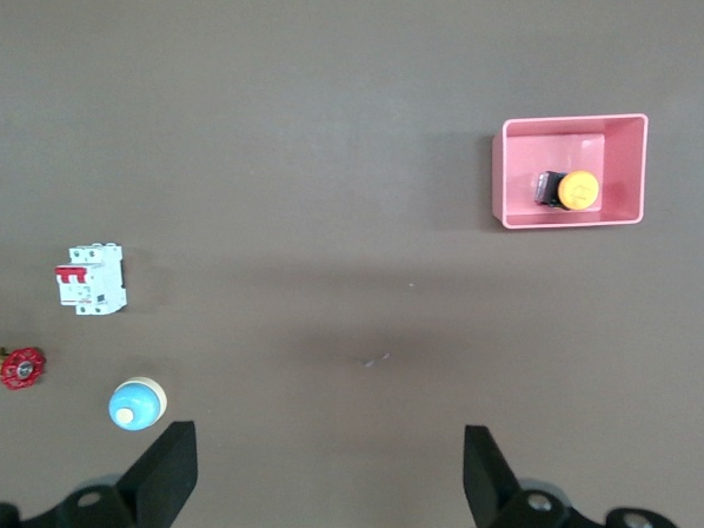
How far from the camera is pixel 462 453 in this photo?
1.894 ft

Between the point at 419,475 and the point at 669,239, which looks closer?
the point at 669,239

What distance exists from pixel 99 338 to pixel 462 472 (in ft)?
1.61

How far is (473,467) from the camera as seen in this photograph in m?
0.13

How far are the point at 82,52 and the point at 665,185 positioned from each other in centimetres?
68.8

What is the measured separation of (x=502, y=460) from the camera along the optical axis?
4.88 inches

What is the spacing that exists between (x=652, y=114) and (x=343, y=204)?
0.37 metres

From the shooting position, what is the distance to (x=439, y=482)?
0.58 m

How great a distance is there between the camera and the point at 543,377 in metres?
0.56

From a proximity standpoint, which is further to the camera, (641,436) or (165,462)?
(641,436)

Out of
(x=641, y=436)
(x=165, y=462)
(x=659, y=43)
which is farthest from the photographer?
(x=641, y=436)

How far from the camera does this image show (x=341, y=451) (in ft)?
1.92

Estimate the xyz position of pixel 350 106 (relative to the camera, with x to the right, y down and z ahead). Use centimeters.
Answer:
(-0.2, -17.9, 52.1)

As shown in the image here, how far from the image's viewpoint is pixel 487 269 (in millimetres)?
542

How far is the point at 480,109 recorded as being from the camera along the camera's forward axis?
0.52m

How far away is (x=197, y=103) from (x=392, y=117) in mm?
224

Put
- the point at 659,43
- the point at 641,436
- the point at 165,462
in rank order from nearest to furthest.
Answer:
the point at 165,462, the point at 659,43, the point at 641,436

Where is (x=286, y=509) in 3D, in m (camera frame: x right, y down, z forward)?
(-0.087, 0.326, 0.600)

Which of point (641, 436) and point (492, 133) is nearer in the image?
point (492, 133)

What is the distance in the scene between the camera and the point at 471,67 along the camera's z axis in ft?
1.67

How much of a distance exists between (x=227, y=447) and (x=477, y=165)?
1.544 ft

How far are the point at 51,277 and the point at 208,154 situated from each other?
0.25 meters

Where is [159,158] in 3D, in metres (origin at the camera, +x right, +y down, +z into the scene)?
(-0.224, -0.123, 0.538)
